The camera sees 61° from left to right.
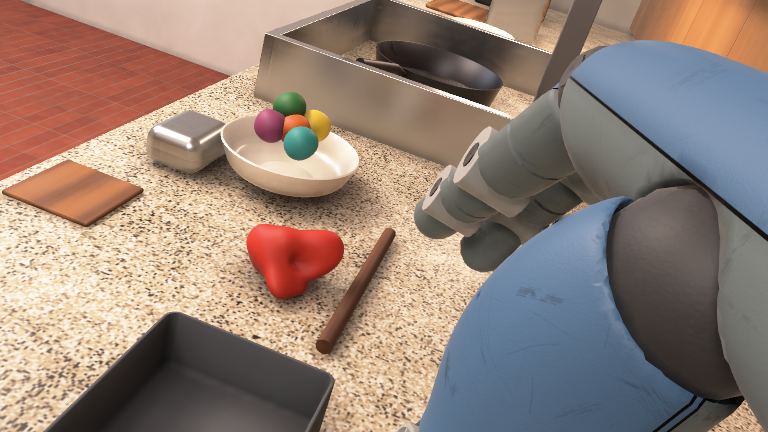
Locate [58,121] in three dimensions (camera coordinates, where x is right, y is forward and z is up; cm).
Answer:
(-137.8, 274.8, 40.0)

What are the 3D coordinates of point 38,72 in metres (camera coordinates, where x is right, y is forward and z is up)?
(-1.661, 3.120, 0.690)

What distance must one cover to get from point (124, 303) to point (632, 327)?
538mm

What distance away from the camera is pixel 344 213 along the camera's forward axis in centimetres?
82.1

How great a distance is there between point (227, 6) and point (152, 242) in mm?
3264

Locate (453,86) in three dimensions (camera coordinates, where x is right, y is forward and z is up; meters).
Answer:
(0.135, 1.257, 0.251)

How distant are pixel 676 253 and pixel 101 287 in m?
0.565

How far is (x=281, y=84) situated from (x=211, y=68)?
9.646 feet

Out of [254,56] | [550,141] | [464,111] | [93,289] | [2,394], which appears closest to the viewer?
[550,141]

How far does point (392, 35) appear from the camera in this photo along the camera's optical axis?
162.9cm

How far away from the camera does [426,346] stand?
63.3 cm

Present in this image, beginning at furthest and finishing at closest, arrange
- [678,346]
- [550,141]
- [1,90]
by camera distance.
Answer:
[1,90] > [550,141] > [678,346]

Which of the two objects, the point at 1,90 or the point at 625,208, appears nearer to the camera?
the point at 625,208

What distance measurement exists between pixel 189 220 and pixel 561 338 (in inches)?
25.43

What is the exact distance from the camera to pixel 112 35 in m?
3.852

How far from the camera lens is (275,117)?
0.797m

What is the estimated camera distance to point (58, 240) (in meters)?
0.622

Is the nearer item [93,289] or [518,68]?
[93,289]

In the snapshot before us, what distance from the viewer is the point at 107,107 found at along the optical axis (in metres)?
2.992

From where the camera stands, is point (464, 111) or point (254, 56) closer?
point (464, 111)

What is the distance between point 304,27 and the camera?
1147 mm

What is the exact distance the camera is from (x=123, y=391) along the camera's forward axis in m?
0.463

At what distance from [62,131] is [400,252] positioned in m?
2.369
